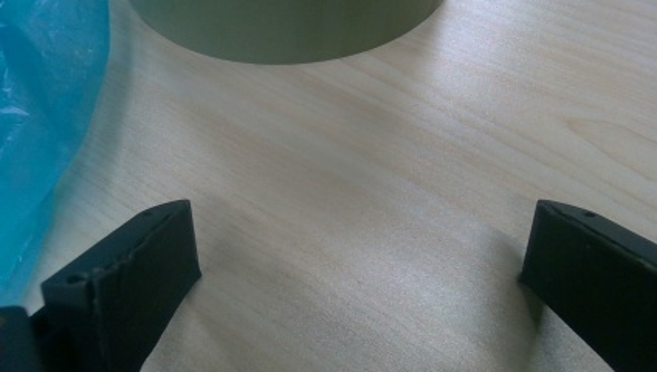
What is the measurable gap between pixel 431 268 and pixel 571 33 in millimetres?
127

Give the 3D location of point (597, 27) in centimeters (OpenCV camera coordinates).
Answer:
(11.9, -7.0, 14.8)

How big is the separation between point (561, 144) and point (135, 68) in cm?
16.7

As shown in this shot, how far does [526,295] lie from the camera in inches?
3.82

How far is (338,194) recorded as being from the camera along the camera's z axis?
111 millimetres

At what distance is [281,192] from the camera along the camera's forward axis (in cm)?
11.2

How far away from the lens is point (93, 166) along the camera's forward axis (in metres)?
0.116

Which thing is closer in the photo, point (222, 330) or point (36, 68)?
point (222, 330)

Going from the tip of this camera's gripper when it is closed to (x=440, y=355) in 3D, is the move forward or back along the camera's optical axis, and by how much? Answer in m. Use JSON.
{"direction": "back", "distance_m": 0.022}

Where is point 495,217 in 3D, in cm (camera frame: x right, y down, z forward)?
(5.4, 1.0, 10.8)

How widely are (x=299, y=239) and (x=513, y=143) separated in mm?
83

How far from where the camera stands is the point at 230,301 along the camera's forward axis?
3.79 inches

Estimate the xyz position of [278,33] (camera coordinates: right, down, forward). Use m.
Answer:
(-0.018, -0.056, 0.123)

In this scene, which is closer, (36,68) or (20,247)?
(20,247)

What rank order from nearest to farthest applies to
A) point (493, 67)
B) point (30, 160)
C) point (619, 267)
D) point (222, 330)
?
point (619, 267)
point (222, 330)
point (30, 160)
point (493, 67)

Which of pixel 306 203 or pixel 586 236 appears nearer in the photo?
pixel 586 236

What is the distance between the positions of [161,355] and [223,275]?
0.026 metres

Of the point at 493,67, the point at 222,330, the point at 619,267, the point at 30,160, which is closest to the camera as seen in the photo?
the point at 619,267

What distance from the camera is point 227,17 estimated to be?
0.119 m

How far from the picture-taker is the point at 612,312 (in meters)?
0.062

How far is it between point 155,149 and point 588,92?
6.52 inches

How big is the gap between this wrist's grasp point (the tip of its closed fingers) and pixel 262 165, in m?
0.035

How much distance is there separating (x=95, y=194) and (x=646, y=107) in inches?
7.96

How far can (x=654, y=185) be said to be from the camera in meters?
0.113

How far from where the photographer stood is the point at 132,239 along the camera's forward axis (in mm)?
63

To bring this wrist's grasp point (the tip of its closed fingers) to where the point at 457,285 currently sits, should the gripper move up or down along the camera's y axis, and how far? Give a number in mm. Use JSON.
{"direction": "down", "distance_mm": 23}

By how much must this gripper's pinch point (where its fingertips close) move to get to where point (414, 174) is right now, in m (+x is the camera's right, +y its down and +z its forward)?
(0.021, -0.011, 0.002)
